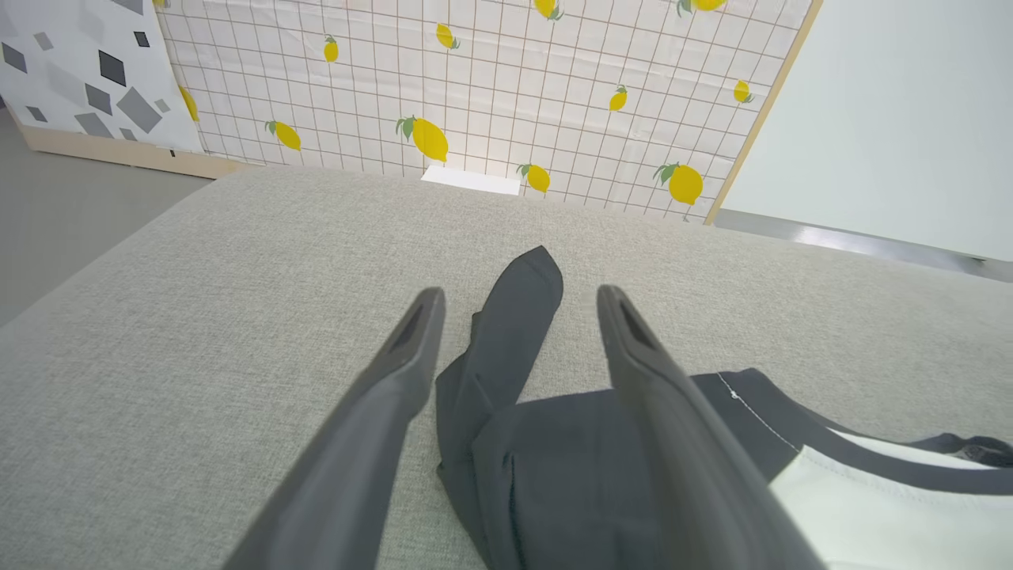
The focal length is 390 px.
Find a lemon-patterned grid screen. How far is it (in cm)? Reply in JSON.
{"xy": [476, 80], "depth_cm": 75.4}
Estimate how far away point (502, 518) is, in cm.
16.0
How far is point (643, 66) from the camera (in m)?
0.71
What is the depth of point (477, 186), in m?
0.82
